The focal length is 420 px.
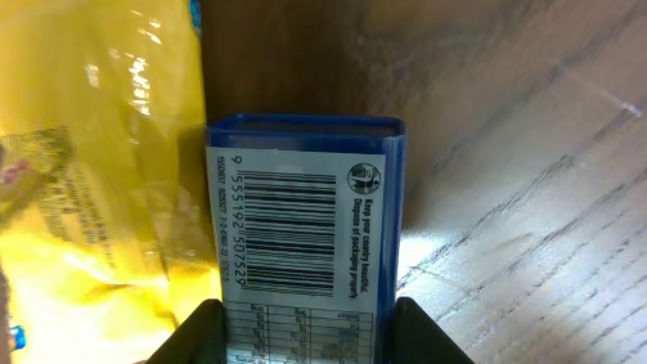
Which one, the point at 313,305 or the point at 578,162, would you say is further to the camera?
the point at 578,162

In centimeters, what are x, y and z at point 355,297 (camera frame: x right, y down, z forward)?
(0.6, 2.3, 8.3)

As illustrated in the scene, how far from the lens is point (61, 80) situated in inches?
3.30

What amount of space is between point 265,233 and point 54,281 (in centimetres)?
5.6

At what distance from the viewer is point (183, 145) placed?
89 mm

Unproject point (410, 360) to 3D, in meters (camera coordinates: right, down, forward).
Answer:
(0.017, 0.034, 0.081)

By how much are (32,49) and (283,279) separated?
70mm

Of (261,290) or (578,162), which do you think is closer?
(261,290)

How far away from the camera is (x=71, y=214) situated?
9.1 centimetres

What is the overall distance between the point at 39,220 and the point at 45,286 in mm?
17

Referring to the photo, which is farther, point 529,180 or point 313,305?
point 529,180

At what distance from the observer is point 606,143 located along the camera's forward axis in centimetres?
10.3

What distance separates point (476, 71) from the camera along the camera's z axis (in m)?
0.098

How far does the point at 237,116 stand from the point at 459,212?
0.063 m

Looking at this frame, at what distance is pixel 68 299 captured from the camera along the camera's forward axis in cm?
9.8

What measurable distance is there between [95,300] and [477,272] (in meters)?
0.100

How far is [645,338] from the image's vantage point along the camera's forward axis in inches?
4.83

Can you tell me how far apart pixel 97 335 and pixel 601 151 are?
132 mm

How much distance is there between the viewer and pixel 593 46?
9.5 cm

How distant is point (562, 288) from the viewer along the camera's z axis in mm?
118

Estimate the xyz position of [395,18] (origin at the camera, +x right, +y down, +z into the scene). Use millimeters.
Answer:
(16, -37, 95)
